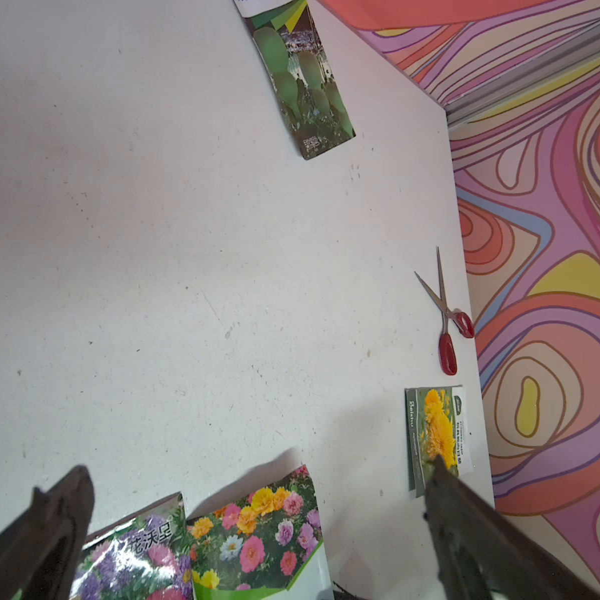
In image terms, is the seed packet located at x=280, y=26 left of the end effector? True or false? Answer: False.
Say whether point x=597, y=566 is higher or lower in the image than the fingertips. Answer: Lower.
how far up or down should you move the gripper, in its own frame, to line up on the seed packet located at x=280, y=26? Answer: Up 0.160 m.
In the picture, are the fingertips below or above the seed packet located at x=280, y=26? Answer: Below.
